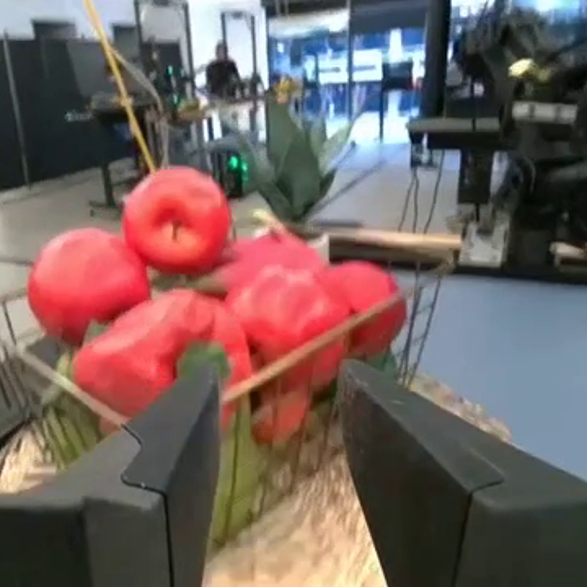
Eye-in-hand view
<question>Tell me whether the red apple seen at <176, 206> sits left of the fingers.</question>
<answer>yes</answer>
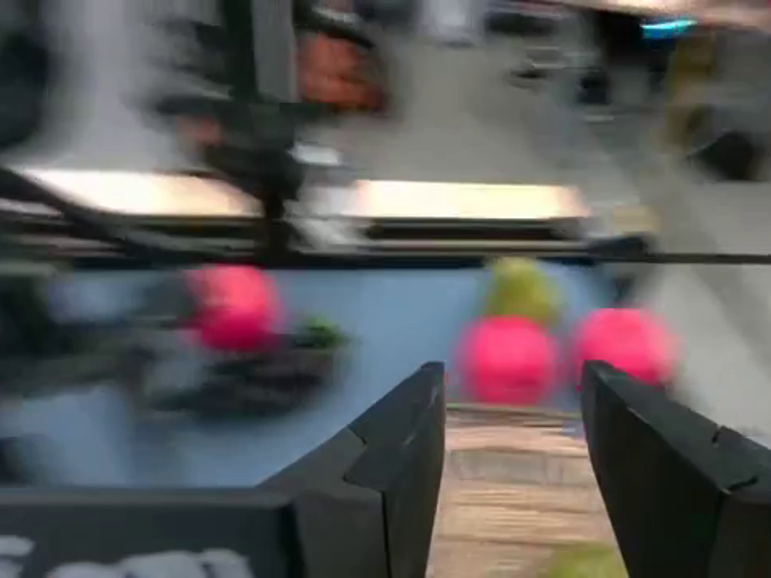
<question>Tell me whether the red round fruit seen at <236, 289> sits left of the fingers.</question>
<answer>yes</answer>
